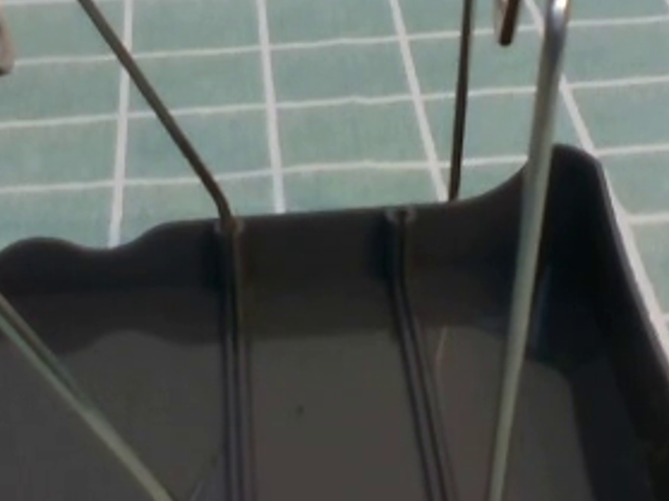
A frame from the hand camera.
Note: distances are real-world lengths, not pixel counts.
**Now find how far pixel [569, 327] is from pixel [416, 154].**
4.1 inches.

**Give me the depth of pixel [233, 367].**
15.5 inches.

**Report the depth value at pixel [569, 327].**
16.1 inches.

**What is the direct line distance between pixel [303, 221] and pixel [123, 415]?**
3.1 inches.

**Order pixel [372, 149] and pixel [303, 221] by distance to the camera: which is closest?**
Pixel [303, 221].

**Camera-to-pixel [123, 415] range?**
14.9 inches.

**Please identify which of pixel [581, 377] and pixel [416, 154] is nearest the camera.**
Pixel [581, 377].

